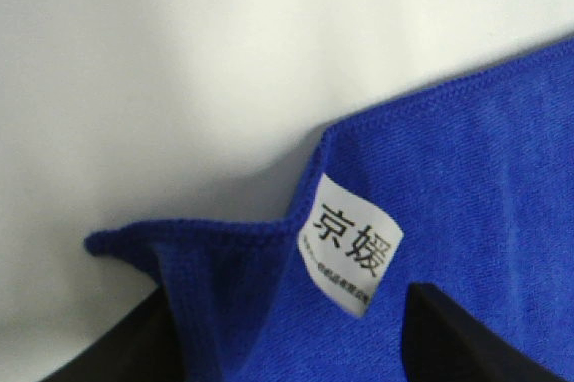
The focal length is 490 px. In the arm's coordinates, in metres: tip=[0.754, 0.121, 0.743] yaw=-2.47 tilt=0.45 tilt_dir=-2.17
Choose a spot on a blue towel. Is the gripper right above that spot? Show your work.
Blue towel: pixel (491, 162)
Where the gripper would land: (279, 307)
Error right in the picture: about 0.072 m
Error up in the picture: about 0.033 m
Picture right, in the arm's axes = (cos(yaw), sin(yaw)) = (cos(-2.47), sin(-2.47)) = (-0.783, -0.622)
Picture up, in the arm's axes = (-sin(yaw), cos(yaw)) = (0.622, -0.783)
Move = error right * picture right + error up * picture up = 0.072 * (-0.783, -0.622) + 0.033 * (0.622, -0.783) = (-0.036, -0.071) m
Target = tip + move = (0.754, 0.121) + (-0.036, -0.071) = (0.718, 0.050) m
Length of the move = sqrt((-0.036)^2 + (-0.071)^2) = 0.080 m
Lined up (within 0.02 m)? 0.080 >= 0.02, so no
